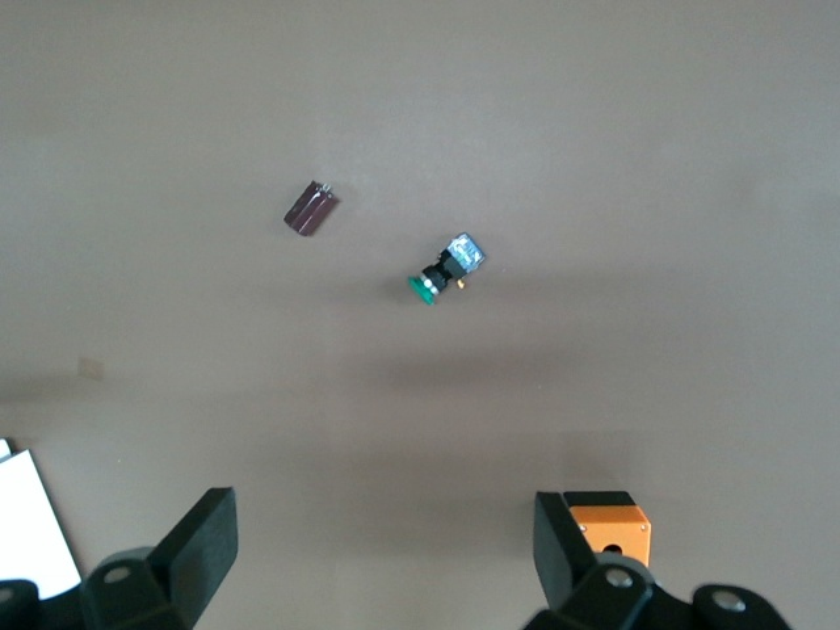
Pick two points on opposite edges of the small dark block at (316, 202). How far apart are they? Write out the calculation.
Actual size ≈ 5.6 cm
Edge pixels: (295, 230), (329, 186)
Apparent size = √((329 - 295)² + (230 - 186)²) = 56 px
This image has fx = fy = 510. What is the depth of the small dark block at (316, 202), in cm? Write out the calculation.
Distance = focal length · actual size / apparent size = 510 · 5.6 / 56 = 51.0 cm
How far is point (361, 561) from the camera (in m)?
0.615
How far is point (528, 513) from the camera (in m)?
0.595
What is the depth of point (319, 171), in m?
0.526
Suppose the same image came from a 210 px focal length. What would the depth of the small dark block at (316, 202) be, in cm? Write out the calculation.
Distance = focal length · actual size / apparent size = 210 · 5.6 / 56 = 21.0 cm
